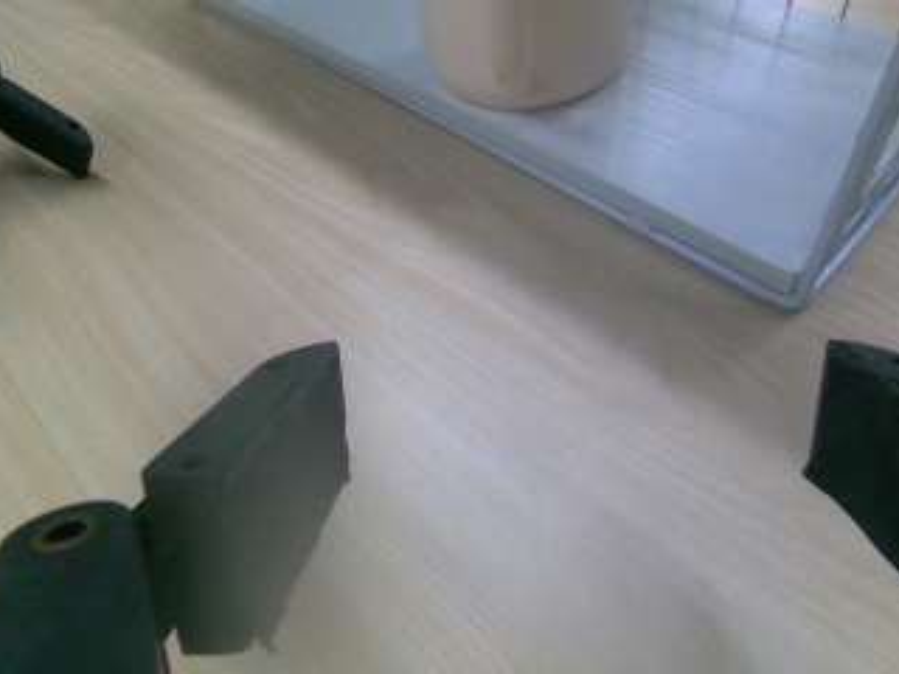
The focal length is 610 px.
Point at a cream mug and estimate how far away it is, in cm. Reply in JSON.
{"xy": [523, 51], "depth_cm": 21.2}
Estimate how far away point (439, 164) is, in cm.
25.0
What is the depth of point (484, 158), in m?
0.25
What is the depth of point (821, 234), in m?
0.16
